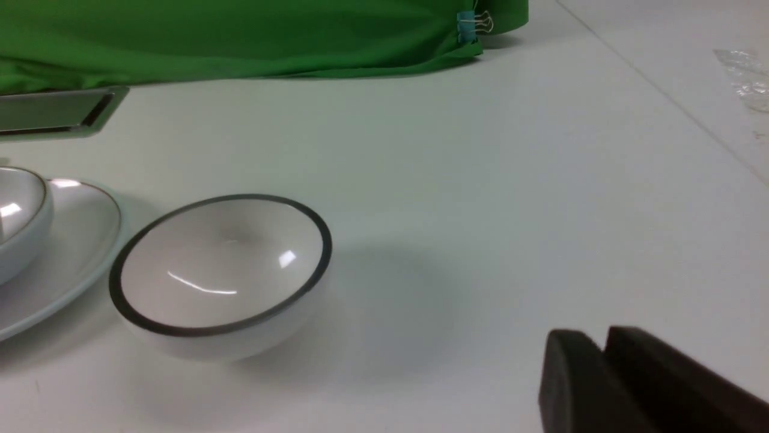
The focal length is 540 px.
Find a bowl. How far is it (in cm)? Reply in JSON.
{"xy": [220, 271], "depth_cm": 32.4}
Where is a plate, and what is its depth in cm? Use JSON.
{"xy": [86, 238], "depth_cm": 38.1}
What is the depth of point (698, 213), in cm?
39.4
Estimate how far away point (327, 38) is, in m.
0.611
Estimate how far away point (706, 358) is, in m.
0.293
